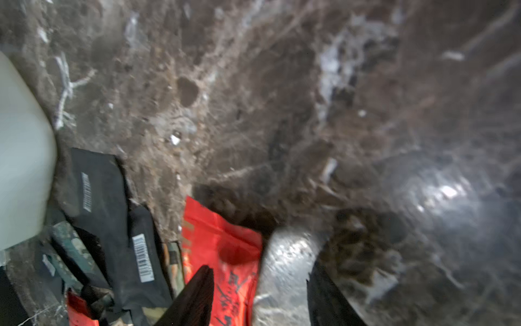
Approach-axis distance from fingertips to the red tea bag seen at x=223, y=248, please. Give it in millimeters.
roughly 11 millimeters
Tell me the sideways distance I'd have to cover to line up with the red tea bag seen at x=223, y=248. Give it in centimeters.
left by 2.0 centimeters
